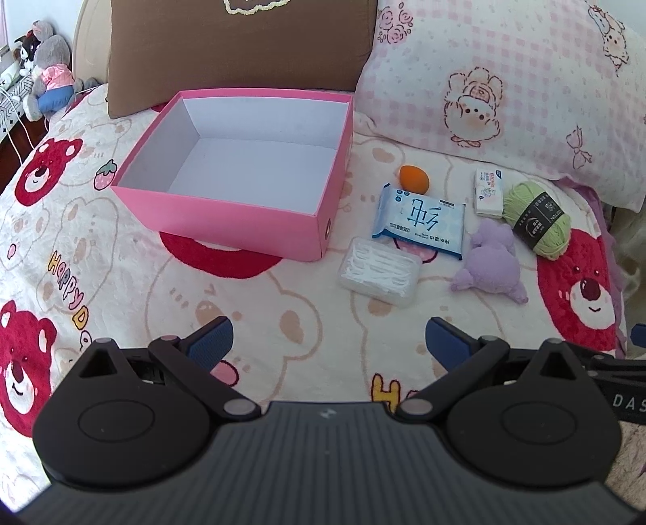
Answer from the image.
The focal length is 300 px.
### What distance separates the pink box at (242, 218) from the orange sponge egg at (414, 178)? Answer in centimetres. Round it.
24 centimetres

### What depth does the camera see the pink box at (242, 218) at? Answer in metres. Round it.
0.31 metres

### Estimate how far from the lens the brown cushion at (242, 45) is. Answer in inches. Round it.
18 inches

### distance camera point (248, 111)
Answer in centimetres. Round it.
43 centimetres

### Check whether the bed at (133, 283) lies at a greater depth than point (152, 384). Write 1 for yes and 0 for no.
1

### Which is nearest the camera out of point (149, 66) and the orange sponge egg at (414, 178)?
The orange sponge egg at (414, 178)

